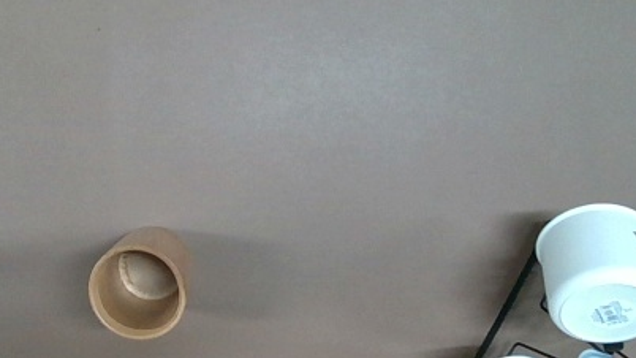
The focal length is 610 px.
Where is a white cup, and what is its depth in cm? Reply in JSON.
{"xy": [605, 289], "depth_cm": 48.3}
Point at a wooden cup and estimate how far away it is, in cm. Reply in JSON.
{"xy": [138, 285], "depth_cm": 62.1}
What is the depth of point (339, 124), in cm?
60.3
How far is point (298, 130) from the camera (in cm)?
60.4
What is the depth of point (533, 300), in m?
0.635
